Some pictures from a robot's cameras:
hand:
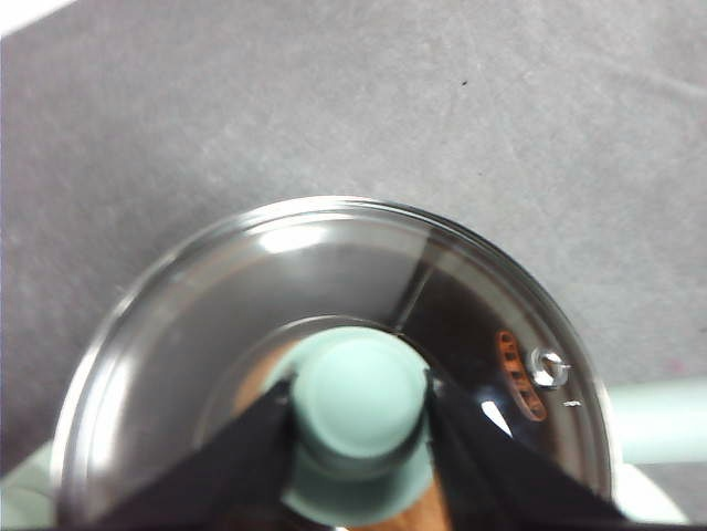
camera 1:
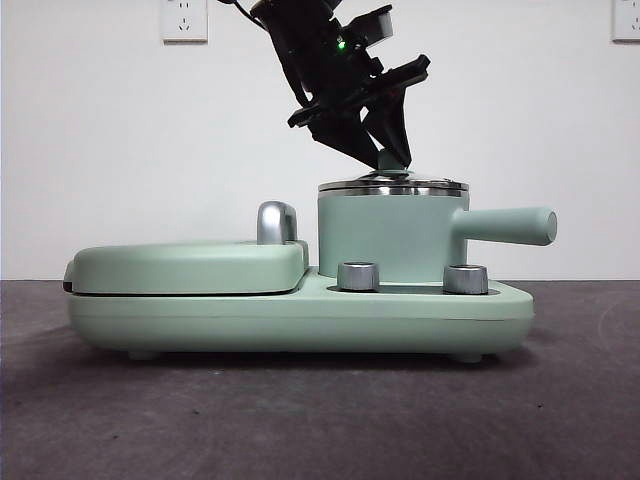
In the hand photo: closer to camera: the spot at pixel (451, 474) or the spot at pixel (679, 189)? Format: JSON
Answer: {"estimate": "spot at pixel (451, 474)"}
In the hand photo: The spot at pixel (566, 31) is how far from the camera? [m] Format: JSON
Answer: {"estimate_m": 0.453}
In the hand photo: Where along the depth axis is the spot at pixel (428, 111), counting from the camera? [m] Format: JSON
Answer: {"estimate_m": 0.398}
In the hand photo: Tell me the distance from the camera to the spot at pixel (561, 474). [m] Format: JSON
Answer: {"estimate_m": 0.077}
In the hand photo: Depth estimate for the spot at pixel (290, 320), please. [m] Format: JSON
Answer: {"estimate_m": 0.179}
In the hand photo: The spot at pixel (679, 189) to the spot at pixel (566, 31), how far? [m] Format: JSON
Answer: {"estimate_m": 0.177}
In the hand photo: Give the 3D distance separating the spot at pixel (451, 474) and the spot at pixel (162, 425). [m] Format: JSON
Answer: {"estimate_m": 0.095}
